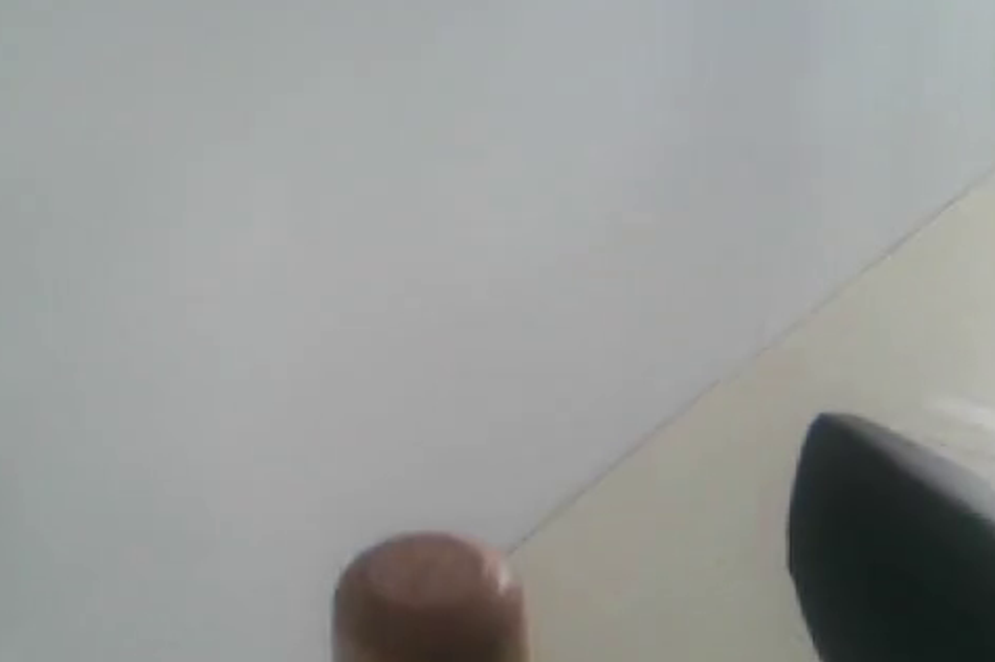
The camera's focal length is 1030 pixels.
Say how far the tool tip is from the cardboard tube @ (432, 616). (Unit: inches)
0.4 in.
